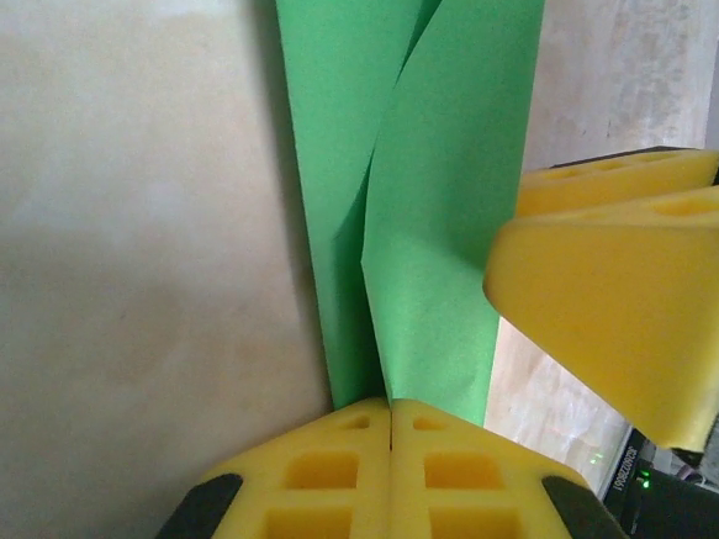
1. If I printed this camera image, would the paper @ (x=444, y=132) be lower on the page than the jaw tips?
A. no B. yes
A.
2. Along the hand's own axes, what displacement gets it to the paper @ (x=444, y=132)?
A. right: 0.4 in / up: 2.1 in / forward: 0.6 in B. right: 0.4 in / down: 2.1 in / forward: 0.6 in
A.
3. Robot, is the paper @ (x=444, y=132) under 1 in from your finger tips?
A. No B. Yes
A.
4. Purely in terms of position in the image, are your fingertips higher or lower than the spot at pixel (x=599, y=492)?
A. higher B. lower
A.
